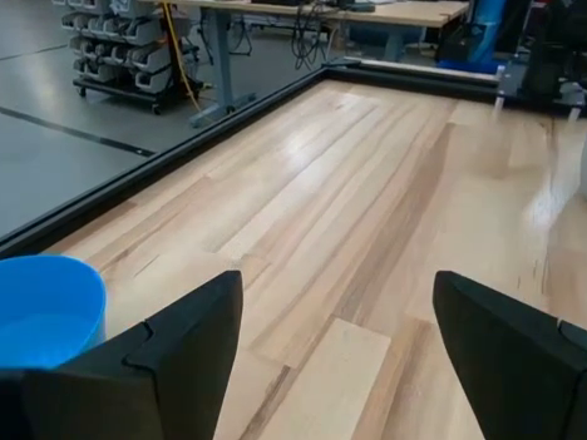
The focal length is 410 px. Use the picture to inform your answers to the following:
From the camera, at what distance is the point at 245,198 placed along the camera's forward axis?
414mm

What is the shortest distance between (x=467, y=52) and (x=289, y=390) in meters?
2.652

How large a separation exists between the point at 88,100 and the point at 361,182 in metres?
3.091

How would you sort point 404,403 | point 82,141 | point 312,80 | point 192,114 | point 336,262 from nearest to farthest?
point 404,403 → point 336,262 → point 312,80 → point 82,141 → point 192,114

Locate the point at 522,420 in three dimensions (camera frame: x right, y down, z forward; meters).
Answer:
(0.041, 0.036, 0.071)

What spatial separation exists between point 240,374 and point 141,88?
298.0 cm

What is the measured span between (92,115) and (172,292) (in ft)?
9.345

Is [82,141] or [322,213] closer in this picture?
[322,213]

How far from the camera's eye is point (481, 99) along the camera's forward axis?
67.4 cm

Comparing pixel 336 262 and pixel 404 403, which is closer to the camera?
pixel 404 403

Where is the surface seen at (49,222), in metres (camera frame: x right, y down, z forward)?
(-0.209, 0.002, 0.352)

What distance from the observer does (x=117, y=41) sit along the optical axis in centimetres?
279.4

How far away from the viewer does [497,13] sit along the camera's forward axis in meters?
2.643

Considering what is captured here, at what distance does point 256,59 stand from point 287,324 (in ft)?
12.974

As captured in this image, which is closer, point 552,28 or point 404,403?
point 404,403

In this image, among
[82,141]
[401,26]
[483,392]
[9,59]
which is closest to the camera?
[483,392]

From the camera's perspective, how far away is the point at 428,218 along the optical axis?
15.22 inches

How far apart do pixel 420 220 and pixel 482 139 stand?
23.2cm

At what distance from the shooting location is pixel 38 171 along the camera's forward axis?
83.42 inches

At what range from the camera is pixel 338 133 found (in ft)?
1.822

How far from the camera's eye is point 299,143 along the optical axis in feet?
1.729

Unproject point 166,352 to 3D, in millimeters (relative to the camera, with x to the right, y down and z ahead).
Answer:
(-20, 21, 65)

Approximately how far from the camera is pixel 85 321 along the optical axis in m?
0.279
